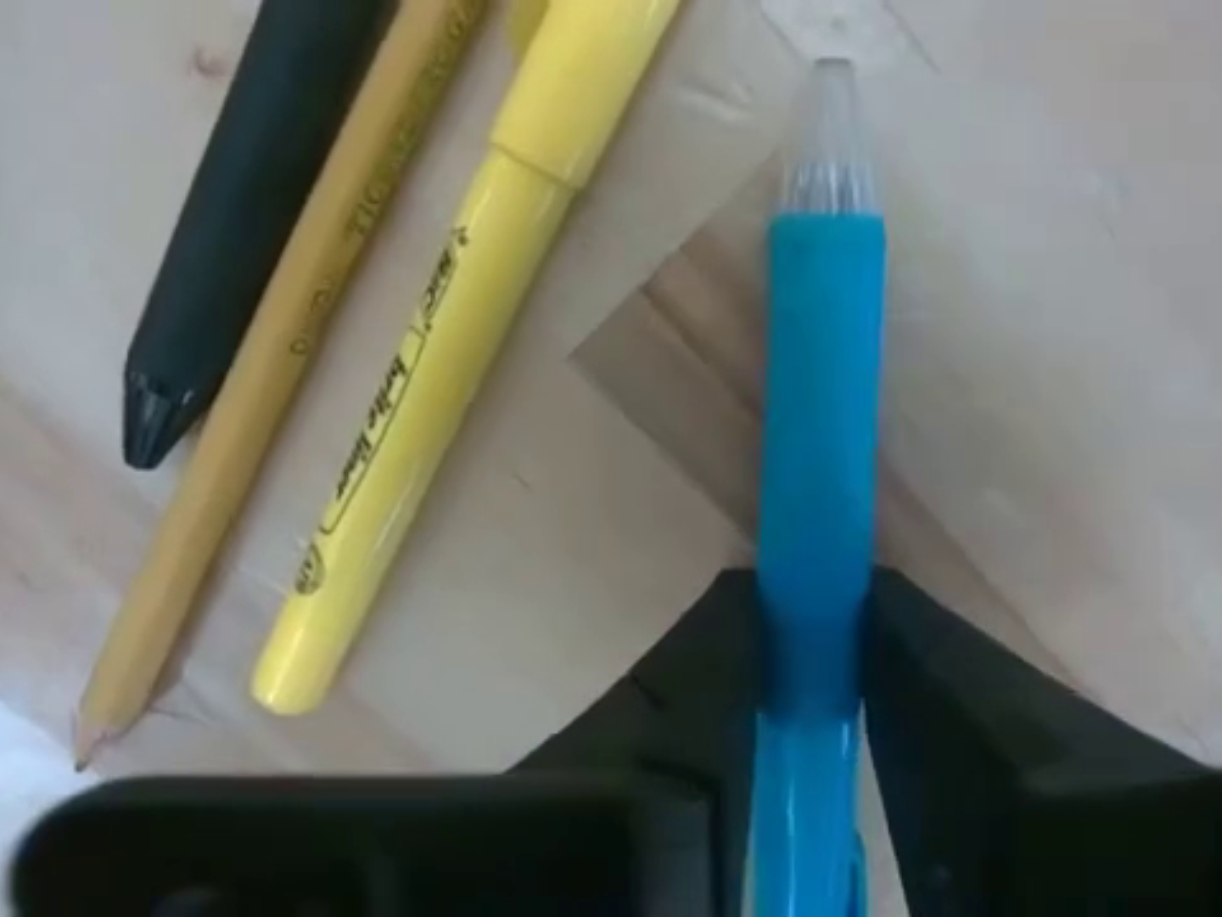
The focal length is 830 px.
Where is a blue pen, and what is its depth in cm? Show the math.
Position in the image: (815, 383)
Edges: (758, 470), (875, 474)
Apparent size = sqrt((875 - 758)^2 + (474 - 470)^2) = 117 px
Actual size ≈ 1.3 cm
Distance from the camera = focal length * actual size / apparent size = 830 * 1.3 / 117 = 9.2 cm
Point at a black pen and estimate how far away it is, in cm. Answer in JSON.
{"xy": [250, 207], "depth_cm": 8.8}
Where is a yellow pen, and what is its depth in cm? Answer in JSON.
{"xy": [456, 332], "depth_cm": 9.1}
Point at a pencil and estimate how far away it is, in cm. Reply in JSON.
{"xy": [263, 406], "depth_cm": 9.5}
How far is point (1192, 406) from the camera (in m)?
0.10
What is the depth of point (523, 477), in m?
0.10
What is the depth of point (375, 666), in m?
0.11
